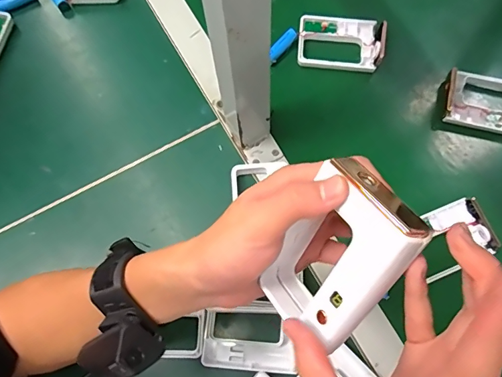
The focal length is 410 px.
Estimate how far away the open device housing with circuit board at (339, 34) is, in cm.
50.0
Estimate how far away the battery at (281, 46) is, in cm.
49.8
